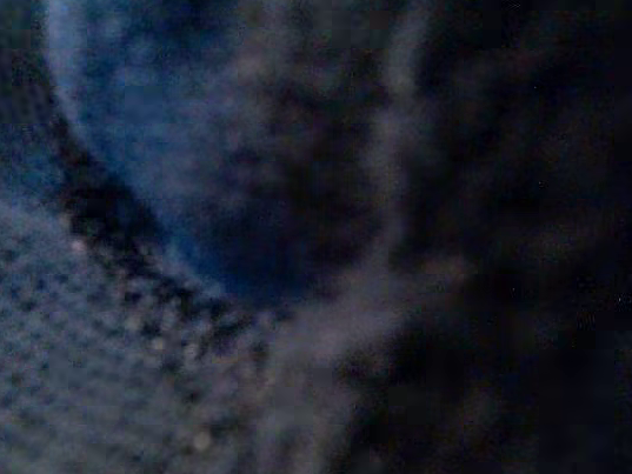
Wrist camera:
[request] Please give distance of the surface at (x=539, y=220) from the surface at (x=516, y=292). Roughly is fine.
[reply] 1 cm.
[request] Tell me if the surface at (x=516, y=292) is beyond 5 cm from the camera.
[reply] No.
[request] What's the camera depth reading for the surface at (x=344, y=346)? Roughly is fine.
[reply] 2 cm.
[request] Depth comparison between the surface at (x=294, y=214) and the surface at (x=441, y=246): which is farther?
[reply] The surface at (x=294, y=214).
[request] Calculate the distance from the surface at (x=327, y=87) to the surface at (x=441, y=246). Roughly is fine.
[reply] 2 cm.
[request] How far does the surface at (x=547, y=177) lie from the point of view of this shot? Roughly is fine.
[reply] 3 cm.
